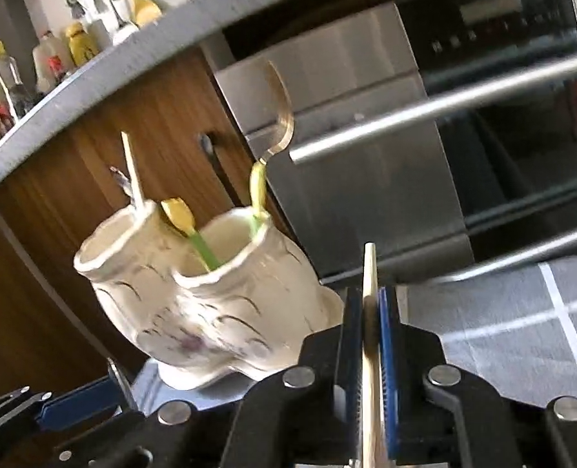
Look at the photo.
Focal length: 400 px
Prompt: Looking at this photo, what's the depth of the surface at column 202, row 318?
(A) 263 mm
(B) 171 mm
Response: A

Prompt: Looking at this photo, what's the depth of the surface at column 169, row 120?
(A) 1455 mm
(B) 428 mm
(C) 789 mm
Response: B

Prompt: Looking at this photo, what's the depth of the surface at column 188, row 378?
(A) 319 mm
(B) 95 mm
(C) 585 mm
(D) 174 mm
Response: A

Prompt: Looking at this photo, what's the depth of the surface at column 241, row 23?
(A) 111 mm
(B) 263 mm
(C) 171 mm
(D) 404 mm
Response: D

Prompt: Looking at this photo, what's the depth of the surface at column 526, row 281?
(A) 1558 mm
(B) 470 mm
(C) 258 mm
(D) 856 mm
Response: C

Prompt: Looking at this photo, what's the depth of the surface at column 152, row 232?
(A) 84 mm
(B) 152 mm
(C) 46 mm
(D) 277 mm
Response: D

